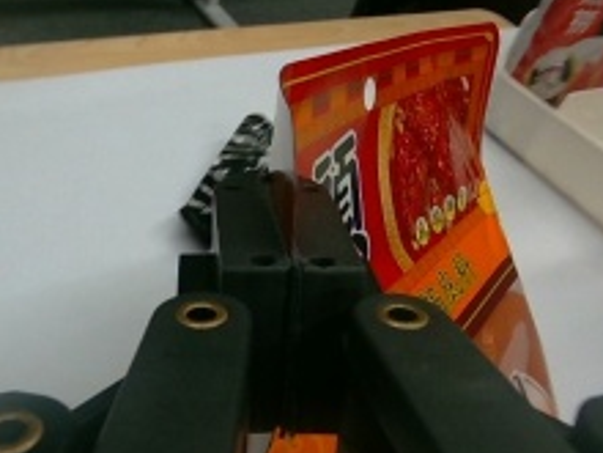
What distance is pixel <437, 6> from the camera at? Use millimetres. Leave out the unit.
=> 1602
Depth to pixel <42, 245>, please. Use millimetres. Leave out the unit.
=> 299
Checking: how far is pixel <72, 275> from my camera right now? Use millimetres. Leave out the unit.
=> 291
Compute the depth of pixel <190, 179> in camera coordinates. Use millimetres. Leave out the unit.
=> 371
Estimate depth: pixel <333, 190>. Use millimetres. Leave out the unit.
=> 140
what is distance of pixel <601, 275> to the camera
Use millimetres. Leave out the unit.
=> 420
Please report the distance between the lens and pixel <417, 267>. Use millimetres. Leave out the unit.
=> 172
